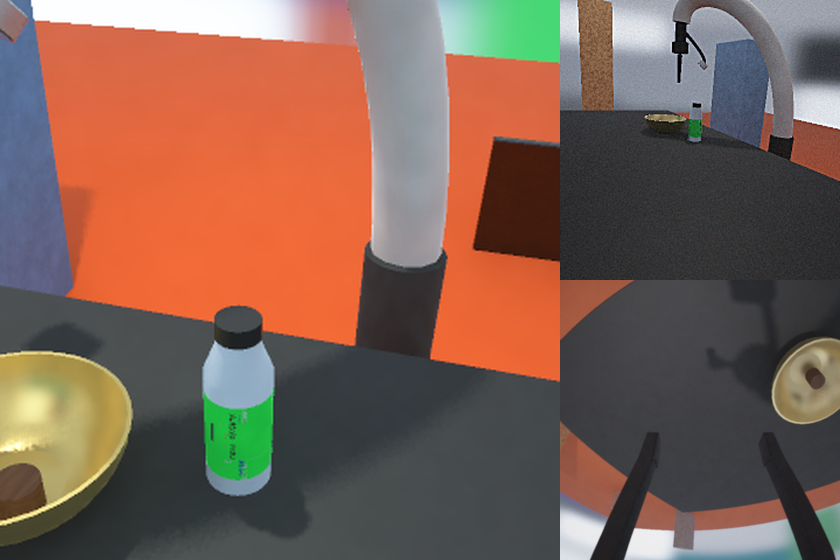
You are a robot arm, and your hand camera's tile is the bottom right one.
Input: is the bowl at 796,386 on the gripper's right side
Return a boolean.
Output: true
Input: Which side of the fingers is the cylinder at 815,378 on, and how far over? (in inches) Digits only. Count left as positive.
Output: -7.5
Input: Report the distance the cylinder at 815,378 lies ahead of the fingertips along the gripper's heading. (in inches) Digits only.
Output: 6.1
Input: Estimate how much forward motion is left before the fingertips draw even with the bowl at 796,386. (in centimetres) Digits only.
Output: 17.8
